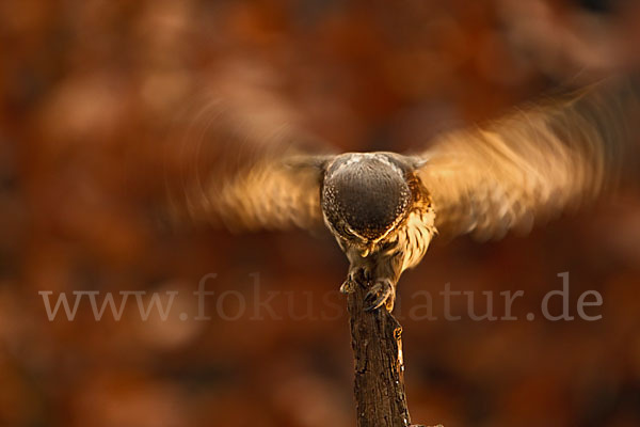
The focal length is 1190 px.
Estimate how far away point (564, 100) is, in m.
0.81
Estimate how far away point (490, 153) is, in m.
0.82
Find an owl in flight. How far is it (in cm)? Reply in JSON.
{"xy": [409, 184], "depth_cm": 78.7}
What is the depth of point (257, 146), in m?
0.88
